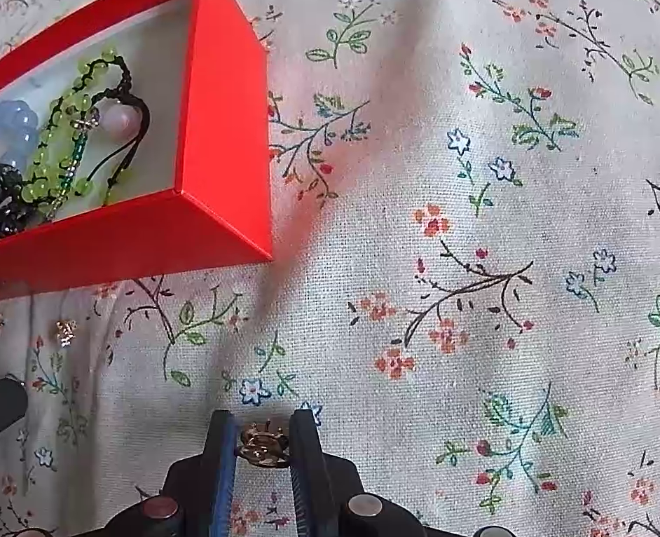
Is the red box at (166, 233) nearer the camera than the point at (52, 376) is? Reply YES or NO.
YES
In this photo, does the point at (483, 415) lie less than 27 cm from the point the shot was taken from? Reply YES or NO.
YES
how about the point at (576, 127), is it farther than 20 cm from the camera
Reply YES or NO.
NO
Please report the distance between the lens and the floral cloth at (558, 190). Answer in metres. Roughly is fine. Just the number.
0.13
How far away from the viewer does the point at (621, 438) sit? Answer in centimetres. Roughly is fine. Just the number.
11
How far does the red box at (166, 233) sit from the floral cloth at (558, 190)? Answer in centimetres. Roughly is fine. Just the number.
13
